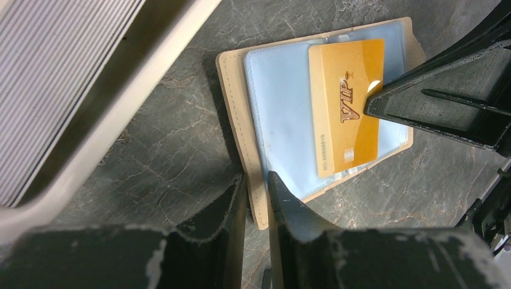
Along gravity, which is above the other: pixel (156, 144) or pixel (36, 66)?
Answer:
Pixel (36, 66) is higher.
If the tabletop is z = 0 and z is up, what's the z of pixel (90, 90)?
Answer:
It's 56 millimetres up.
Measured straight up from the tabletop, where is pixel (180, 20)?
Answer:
It's 60 millimetres up.
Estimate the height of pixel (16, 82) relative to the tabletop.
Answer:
It's 56 millimetres up.
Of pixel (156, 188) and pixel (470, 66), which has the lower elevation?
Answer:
It's pixel (156, 188).
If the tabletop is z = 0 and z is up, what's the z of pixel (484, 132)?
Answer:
It's 61 millimetres up.
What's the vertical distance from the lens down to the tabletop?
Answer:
The camera is at 134 millimetres.
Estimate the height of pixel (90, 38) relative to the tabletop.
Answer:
It's 56 millimetres up.
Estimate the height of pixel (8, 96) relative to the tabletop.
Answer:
Its height is 56 millimetres.
